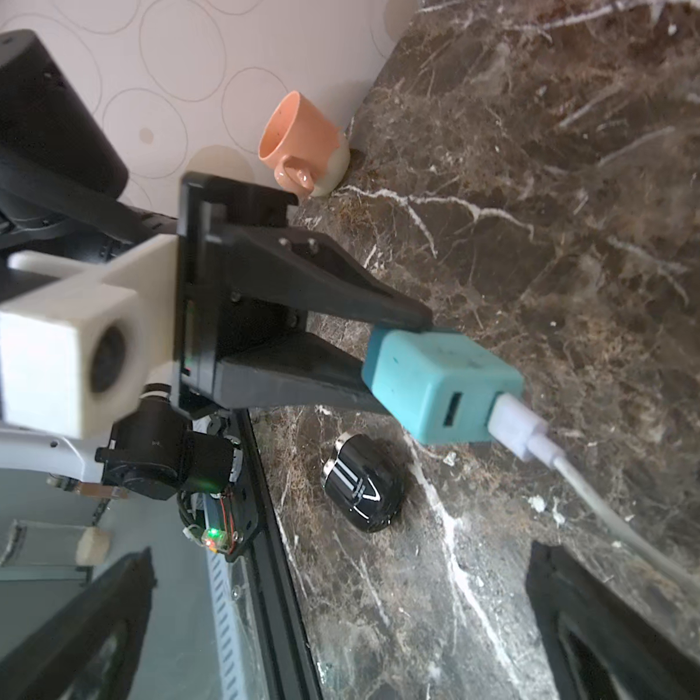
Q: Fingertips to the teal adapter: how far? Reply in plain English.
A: Around 0.056 metres to the teal adapter.
